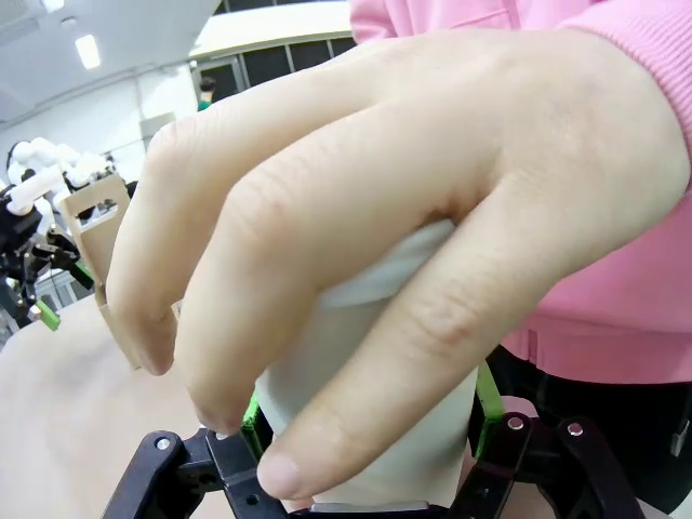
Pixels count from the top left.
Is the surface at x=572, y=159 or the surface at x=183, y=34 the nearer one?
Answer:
The surface at x=572, y=159
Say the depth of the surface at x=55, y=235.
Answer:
41.7cm
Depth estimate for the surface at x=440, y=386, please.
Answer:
6.4cm
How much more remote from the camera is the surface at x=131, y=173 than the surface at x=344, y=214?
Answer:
521.3cm
